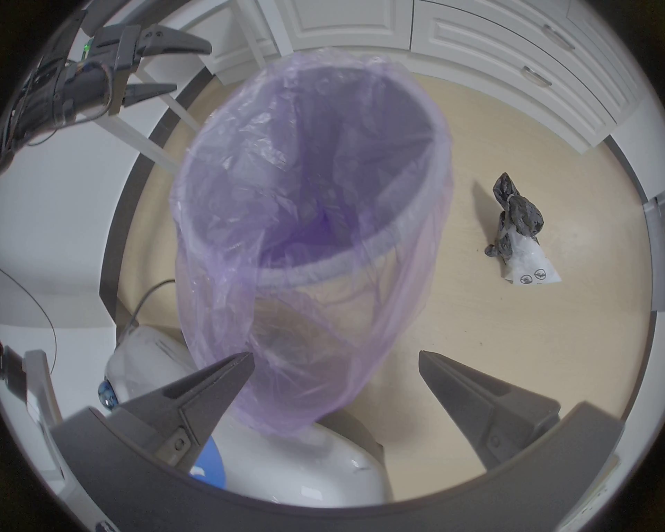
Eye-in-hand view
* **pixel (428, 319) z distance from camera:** 297 millimeters
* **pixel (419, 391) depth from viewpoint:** 281 millimeters
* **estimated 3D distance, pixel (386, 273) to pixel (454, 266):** 137 millimeters
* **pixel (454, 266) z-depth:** 301 millimeters
